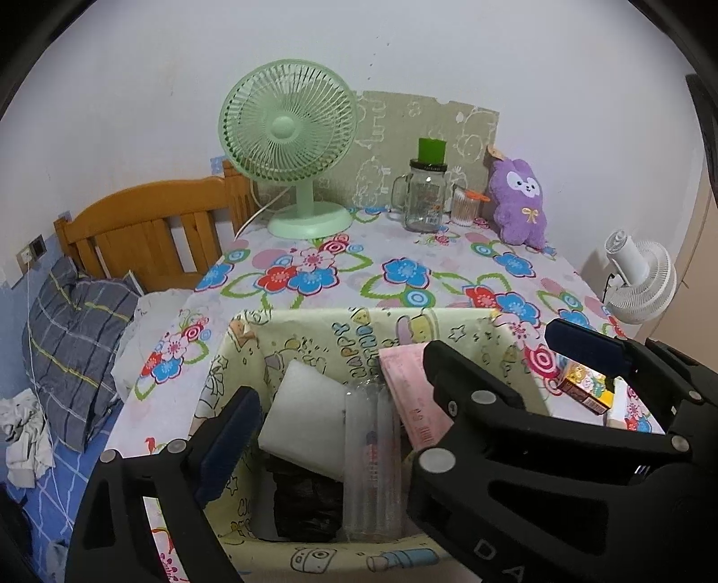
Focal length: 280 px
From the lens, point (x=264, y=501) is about 161 millimetres away.
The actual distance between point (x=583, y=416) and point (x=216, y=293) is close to 501 millimetres.
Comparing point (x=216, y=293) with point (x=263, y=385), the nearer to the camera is point (x=263, y=385).
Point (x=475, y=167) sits 555 millimetres from the camera.
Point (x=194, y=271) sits 731 millimetres from the camera.
